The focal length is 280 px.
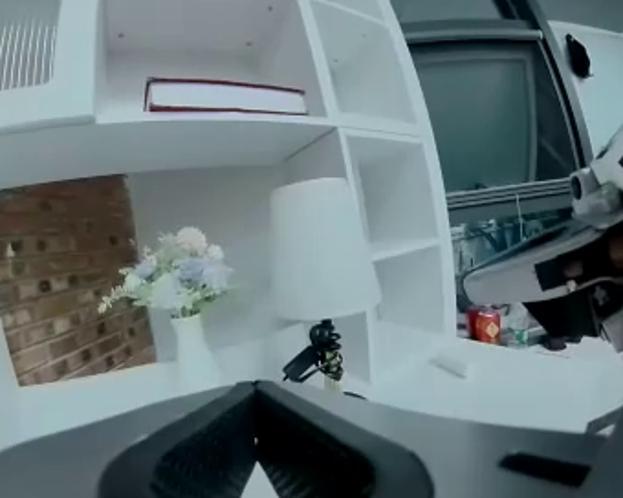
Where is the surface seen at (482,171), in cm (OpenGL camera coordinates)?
(89.2, 38.6, -134.7)

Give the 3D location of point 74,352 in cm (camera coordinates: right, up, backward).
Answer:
(-66.1, -31.2, -58.3)

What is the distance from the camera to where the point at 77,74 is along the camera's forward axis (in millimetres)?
237

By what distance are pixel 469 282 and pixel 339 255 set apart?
0.537ft

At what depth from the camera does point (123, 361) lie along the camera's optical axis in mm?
786

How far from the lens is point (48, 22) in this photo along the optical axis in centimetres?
20.4

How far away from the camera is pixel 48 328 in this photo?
51.1 centimetres

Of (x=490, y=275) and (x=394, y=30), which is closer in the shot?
(x=490, y=275)

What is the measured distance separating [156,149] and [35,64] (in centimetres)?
23.0

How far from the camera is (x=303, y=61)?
497 millimetres

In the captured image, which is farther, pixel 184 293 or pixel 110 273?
pixel 110 273

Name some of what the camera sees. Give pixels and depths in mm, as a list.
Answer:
- lamp (319, 249): 340 mm
- point (253, 392): 98 mm

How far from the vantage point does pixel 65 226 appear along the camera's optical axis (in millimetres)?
608

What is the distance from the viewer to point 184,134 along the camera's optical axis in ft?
1.250

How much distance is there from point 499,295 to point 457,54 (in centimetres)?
156.2

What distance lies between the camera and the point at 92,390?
408 mm

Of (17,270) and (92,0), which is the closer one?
(92,0)

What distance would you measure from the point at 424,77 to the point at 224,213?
45.78 inches
